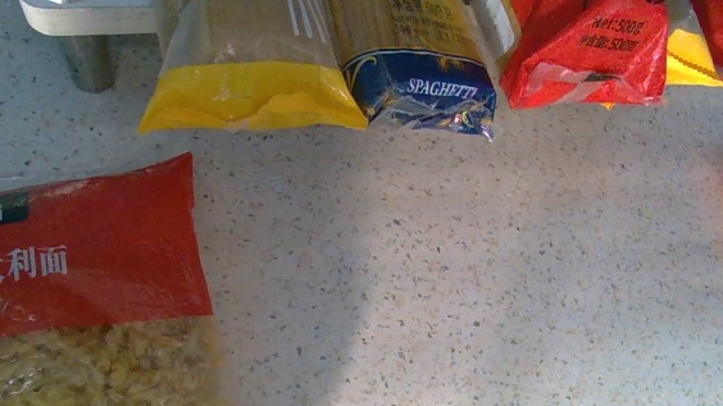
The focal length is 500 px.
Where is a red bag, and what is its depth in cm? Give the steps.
Pixel: (592, 46)
Edge pixels: (522, 37), (667, 37)
Span in the image = 667 - 522 = 145 px
Physical span: about 6.2 cm
Depth = focal length * physical span / span in the image = 500 * 6.2 / 145 = 21.4 cm
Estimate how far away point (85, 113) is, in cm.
26.9
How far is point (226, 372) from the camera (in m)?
0.241
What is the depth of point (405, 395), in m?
0.259
